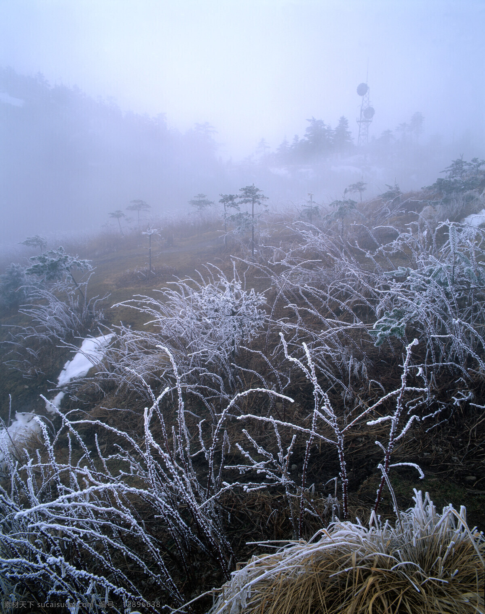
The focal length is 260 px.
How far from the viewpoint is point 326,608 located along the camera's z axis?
658mm

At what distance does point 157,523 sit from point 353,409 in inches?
46.6

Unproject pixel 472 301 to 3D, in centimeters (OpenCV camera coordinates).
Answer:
(180, -4, 205)

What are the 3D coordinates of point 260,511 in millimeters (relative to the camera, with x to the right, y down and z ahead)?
(84, 935, 1194)

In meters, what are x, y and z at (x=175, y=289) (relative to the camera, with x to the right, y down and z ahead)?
(-1.34, -0.36, 5.25)

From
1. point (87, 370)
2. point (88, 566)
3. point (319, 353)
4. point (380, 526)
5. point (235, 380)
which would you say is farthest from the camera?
point (87, 370)

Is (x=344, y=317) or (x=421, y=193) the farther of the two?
(x=421, y=193)

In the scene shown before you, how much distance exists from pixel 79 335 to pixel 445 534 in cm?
452

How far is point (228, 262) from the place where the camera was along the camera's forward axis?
5.77 m

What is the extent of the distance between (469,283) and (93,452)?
134 inches

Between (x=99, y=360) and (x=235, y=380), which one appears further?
(x=99, y=360)

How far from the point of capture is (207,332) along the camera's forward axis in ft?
7.97

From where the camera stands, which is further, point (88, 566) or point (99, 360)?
point (99, 360)

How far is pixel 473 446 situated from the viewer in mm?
1304

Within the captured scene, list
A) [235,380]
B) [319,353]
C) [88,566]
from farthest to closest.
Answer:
[235,380] > [319,353] > [88,566]

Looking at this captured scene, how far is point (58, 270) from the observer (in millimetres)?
4449

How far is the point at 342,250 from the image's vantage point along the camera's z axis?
3938mm

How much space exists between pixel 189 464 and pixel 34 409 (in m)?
2.79

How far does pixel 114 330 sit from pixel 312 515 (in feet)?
11.7

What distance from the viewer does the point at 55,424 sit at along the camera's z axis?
2.52 m

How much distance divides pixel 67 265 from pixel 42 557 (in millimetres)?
4376

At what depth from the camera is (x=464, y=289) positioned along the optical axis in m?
2.13

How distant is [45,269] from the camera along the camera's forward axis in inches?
171
